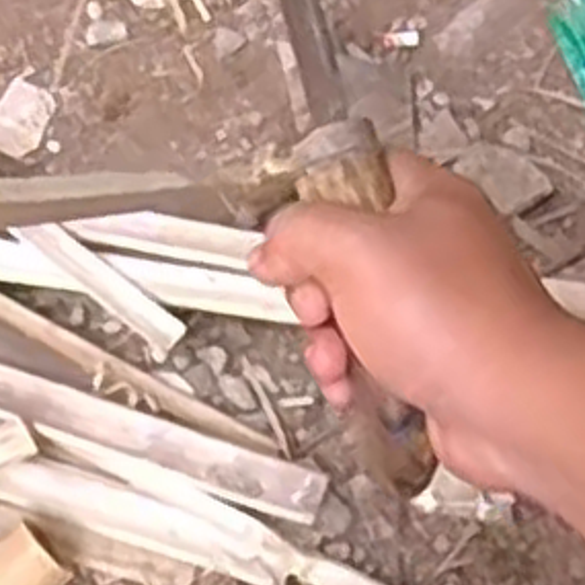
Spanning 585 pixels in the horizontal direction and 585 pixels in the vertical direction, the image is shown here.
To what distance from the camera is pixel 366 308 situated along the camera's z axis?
408 millimetres

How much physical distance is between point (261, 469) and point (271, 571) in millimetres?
50

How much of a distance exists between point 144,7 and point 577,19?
0.878ft

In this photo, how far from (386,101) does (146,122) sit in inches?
5.75

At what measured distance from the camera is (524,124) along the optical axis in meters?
0.773

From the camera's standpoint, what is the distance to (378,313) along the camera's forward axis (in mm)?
405

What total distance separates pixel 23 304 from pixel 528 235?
0.285 m

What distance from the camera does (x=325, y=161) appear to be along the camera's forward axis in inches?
17.56

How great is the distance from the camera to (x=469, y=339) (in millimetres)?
388

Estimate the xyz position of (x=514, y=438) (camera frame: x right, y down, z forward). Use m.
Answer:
(0.064, 0.042, 0.388)

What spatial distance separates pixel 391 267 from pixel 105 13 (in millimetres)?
475

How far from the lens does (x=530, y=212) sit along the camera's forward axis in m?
0.751

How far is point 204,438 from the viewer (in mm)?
695

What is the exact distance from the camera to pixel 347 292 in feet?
1.349

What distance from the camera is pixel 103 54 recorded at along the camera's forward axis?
32.12 inches

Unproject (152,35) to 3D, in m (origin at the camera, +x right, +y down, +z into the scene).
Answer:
(-0.087, -0.159, 0.816)

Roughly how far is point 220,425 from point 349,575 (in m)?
0.101

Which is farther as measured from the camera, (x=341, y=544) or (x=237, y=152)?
(x=237, y=152)

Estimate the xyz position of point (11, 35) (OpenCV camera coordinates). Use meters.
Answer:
(-0.175, -0.160, 0.819)

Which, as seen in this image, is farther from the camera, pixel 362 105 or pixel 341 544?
pixel 362 105
